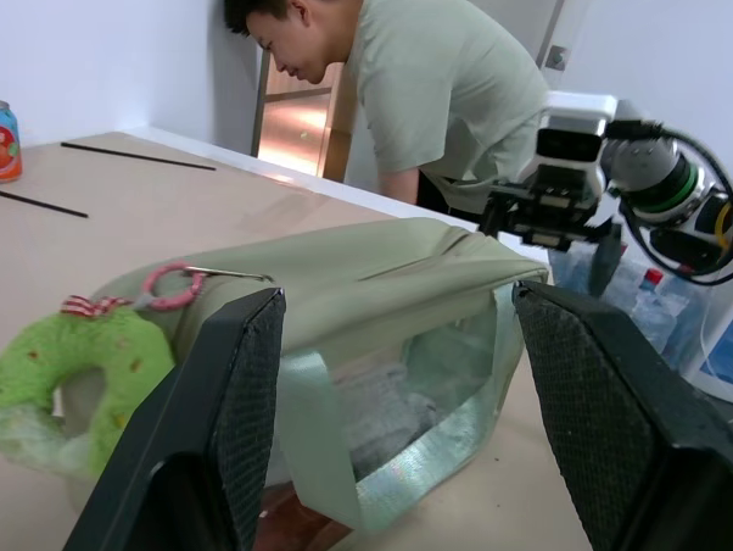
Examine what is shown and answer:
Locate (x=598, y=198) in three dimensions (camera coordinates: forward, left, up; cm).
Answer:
(33.7, -16.2, 5.4)

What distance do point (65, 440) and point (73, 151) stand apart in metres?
0.690

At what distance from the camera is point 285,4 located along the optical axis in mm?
915

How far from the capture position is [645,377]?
0.065 meters

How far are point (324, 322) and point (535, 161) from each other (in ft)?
0.735

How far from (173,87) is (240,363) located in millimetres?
1031

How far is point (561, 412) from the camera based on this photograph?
81 millimetres

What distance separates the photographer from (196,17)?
0.951m

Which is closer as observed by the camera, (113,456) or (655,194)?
(113,456)

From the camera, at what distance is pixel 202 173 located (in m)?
0.756

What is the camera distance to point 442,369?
0.288 meters

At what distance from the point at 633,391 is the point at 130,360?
14.7cm

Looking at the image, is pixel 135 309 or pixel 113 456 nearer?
pixel 113 456

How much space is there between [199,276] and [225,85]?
1.081 m

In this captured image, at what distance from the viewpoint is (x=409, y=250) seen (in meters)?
0.273

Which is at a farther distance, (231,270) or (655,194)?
(655,194)

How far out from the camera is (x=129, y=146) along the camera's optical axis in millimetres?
783

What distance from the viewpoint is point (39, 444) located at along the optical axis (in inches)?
5.99

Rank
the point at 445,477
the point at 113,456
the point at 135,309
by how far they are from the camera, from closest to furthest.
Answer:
1. the point at 113,456
2. the point at 135,309
3. the point at 445,477

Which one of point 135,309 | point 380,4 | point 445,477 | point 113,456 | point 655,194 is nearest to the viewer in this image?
point 113,456

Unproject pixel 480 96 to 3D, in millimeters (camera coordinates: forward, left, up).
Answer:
(931, -221, 346)

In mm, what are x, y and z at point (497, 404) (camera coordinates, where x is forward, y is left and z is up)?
(304, -83, -81)

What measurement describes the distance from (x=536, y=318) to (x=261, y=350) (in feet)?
0.173
